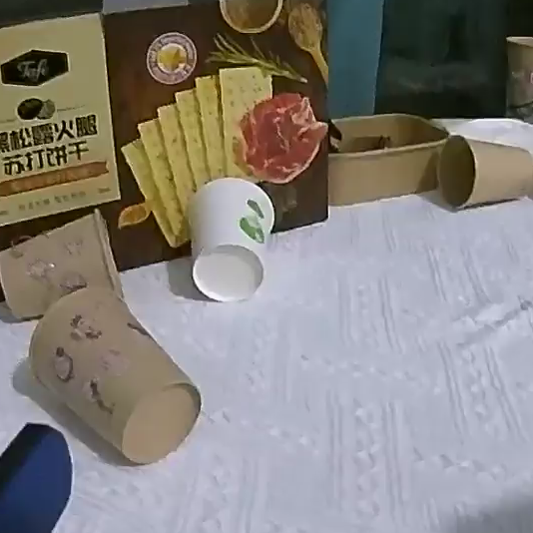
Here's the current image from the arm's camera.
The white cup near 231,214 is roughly 5.7 cm across.
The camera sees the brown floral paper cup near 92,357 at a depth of 31.0 cm.
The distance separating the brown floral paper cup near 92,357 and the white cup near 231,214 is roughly 19.3 cm.
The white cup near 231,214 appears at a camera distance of 47.5 cm.
